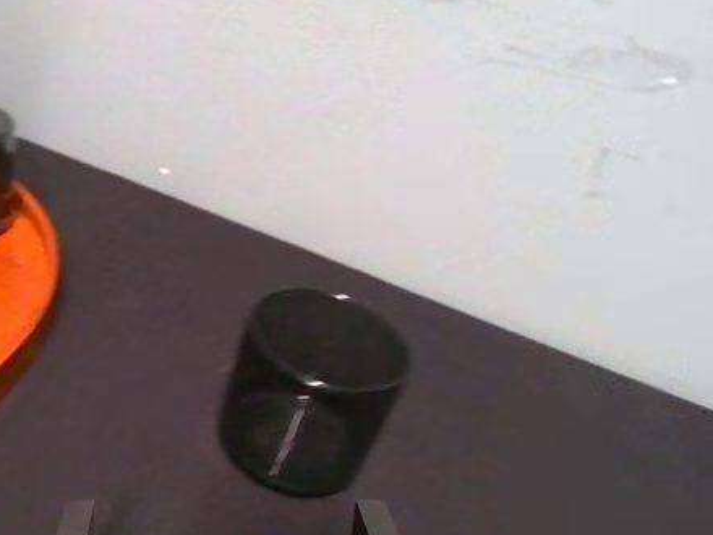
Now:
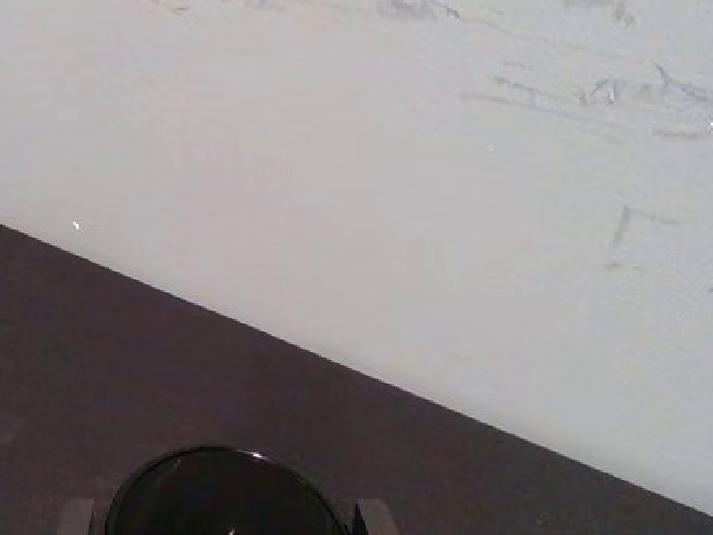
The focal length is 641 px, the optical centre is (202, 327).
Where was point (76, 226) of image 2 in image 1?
[164, 171]
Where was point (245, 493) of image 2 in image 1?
[322, 321]
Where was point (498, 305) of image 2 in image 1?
[505, 227]
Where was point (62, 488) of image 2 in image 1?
[179, 338]
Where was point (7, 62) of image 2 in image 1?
[118, 35]
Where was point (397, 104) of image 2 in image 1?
[431, 67]
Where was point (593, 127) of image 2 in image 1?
[579, 83]
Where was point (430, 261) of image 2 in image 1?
[453, 192]
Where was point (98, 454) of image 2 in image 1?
[201, 320]
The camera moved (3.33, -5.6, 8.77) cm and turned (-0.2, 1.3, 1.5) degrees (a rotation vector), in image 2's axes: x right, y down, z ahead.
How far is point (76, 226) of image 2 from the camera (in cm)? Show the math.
In image 1: (164, 171)
Lens distortion: small
Corrected for the turn = (164, 171) rotated by (0.2, -1.3, -1.5) degrees = (145, 170)
Parallax in x = 145 - 76 = 69 px
Pixels from centre = 145 - 202 = -57 px
Depth = (focal length * move right - pixels from centre * move ahead) / parallax = (641 * 3.33 - (-57) * 8.77) / 69 = (2134.53 - (-499.89)) / 69 = 2634.42 / 69 = 38.2 cm
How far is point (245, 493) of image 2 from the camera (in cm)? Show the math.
In image 1: (322, 321)
Lens distortion: small
Corrected for the turn = (322, 321) rotated by (0.2, -1.3, -1.5) degrees = (307, 316)
Parallax in y = 316 - 493 = -177 px
Pixels from centre = 316 - 327 = -11 px
Depth = (focal length * move down - pixels from centre * move ahead) / parallax = (641 * (-5.6) - (-11) * 8.77) / (-177) = (-3589.6 - (-96.47)) / (-177) = -3493.13 / (-177) = 19.7 cm
